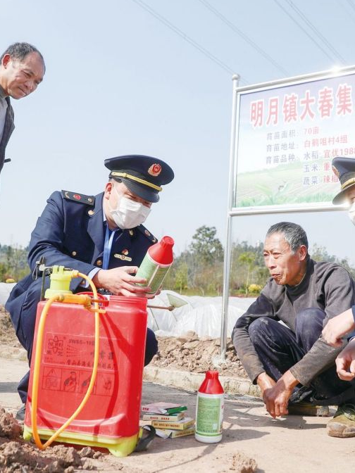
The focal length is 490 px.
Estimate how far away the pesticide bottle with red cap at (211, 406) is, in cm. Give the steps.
Endpoints: (212, 370), (207, 443)
Physical span ≈ 34.1 cm
Span in pixels = sqrt((212 - 207)^2 + (443 - 370)^2) = 73 px
Depth = focal length * physical span / span in pixels = 490 * 34.1 / 73 = 228.9 cm
